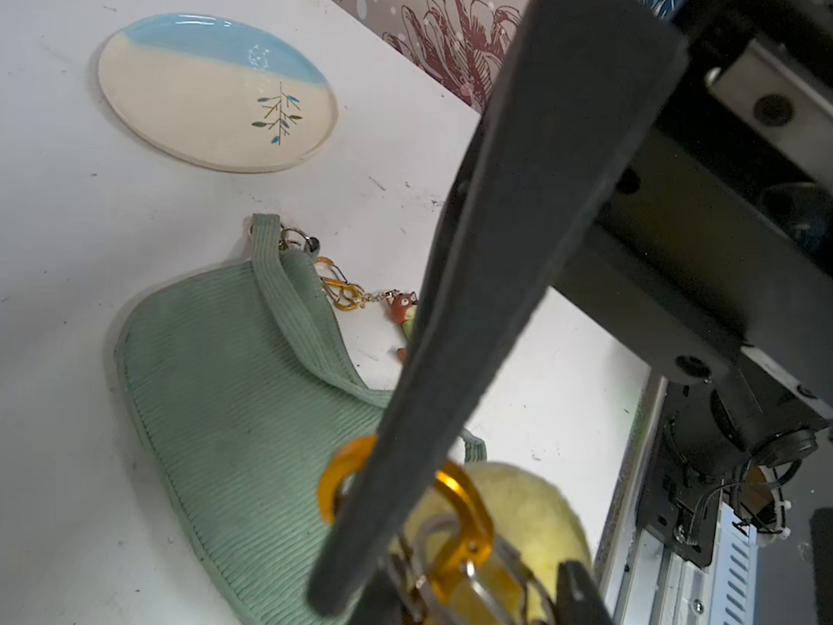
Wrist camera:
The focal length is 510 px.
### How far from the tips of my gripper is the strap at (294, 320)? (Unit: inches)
About 11.9 in.

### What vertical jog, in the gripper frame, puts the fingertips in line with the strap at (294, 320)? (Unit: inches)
Down: 3.7 in.

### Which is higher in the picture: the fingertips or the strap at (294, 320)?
The strap at (294, 320).

